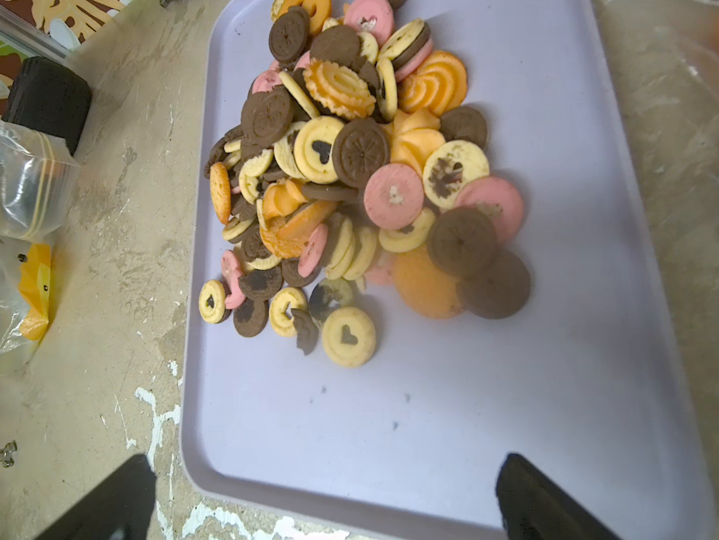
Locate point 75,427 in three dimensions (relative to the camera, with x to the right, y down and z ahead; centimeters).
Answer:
(-29.9, 15.4, 33.9)

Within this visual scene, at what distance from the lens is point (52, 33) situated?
0.598 m

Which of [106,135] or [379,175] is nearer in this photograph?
[379,175]

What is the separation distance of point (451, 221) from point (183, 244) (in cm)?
24.2

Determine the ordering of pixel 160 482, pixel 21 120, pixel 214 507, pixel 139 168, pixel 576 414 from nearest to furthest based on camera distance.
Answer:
pixel 576 414 → pixel 214 507 → pixel 160 482 → pixel 139 168 → pixel 21 120

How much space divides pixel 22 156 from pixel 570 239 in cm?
48.6

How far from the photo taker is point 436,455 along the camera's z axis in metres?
0.169

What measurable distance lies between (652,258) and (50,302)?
23.28 inches

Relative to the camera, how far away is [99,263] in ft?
1.239

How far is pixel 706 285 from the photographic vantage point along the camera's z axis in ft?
0.464

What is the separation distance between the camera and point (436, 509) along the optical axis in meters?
0.164

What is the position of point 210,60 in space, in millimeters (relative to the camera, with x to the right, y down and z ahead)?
(-140, -182, 319)

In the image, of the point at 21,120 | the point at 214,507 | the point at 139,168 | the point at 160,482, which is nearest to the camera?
the point at 214,507

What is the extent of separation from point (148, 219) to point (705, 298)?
40.2cm

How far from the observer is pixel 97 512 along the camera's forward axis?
0.067 m

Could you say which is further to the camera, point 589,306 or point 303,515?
point 303,515

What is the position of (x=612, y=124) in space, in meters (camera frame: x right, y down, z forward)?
(0.102, -0.055, 0.155)

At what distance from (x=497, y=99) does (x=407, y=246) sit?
84mm

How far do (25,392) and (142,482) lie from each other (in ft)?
1.693

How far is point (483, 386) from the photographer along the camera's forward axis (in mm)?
165

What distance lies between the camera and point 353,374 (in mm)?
197

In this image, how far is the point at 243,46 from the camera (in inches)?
12.29

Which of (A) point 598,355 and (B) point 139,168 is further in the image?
(B) point 139,168
